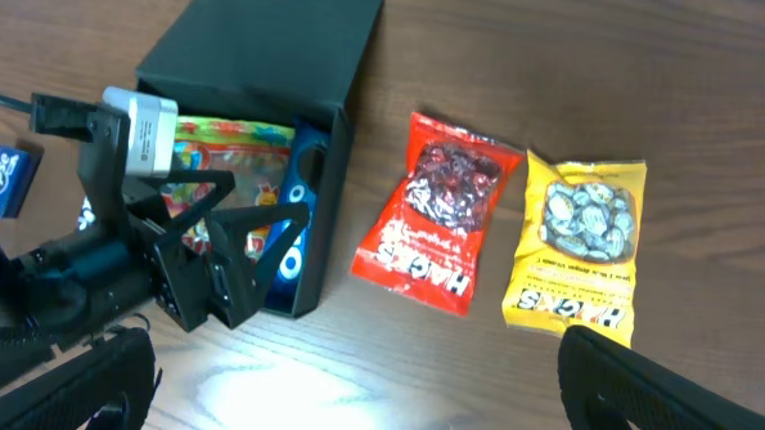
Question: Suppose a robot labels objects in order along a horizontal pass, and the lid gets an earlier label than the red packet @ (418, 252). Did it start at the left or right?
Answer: Left

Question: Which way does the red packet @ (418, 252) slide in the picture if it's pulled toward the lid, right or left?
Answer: Left

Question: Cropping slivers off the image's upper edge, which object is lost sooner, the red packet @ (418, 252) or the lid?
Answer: The lid

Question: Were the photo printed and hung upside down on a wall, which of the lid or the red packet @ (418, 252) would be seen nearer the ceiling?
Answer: The red packet

